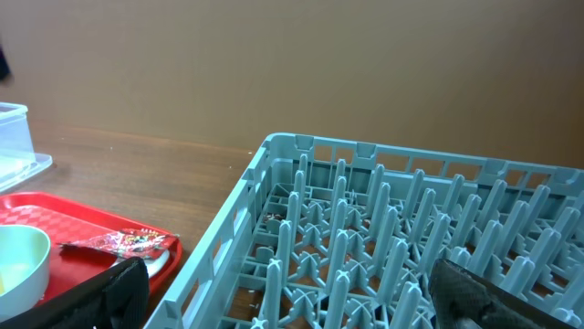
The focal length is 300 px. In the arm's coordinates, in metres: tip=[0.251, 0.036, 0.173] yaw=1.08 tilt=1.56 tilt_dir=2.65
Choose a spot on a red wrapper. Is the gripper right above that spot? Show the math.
Red wrapper: pixel (130, 242)
Where the gripper would land: below the image
Error right in the image ≈ -0.174 m
Error up in the image ≈ 0.198 m
Image right, in the arm's axes = (cos(yaw), sin(yaw)) = (cos(1.08), sin(1.08)) = (0.471, 0.882)
Image up, in the arm's axes = (-sin(yaw), cos(yaw)) = (-0.882, 0.471)
Move = error right · image right + error up · image up = -0.174 · (0.471, 0.882) + 0.198 · (-0.882, 0.471) = (-0.257, -0.060) m
New position = tip + move = (0.251, 0.036) + (-0.257, -0.060) = (-0.006, -0.024) m
Length of the move = √((-0.257)² + (-0.060)²) = 0.264 m
Lined up (within 0.02 m)? 0.264 ≥ 0.02, so no
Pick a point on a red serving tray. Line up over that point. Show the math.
Red serving tray: pixel (71, 222)
Where the gripper would land: below the image
Error right in the image ≈ -0.275 m
Error up in the image ≈ 0.241 m
Image right, in the arm's axes = (cos(yaw), sin(yaw)) = (cos(1.08), sin(1.08)) = (0.471, 0.882)
Image up, in the arm's axes = (-sin(yaw), cos(yaw)) = (-0.882, 0.471)
Move = error right · image right + error up · image up = -0.275 · (0.471, 0.882) + 0.241 · (-0.882, 0.471) = (-0.342, -0.129) m
New position = tip + move = (0.251, 0.036) + (-0.342, -0.129) = (-0.091, -0.093) m
Length of the move = √((-0.342)² + (-0.129)²) = 0.366 m
Lined up to begin with (within 0.02 m)? 0.366 ≥ 0.02, so no
